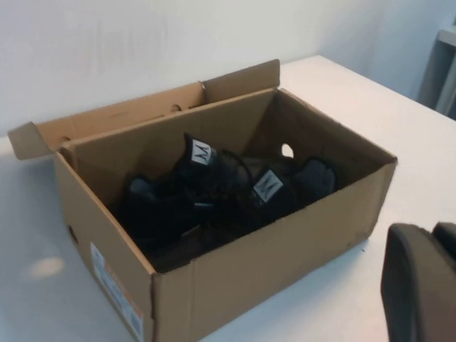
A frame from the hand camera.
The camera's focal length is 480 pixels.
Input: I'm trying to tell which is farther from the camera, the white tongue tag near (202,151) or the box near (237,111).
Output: box
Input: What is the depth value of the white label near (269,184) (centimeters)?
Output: 50.9
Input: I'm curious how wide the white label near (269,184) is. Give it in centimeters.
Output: 2.9
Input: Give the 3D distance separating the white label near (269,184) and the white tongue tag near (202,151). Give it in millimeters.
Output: 90
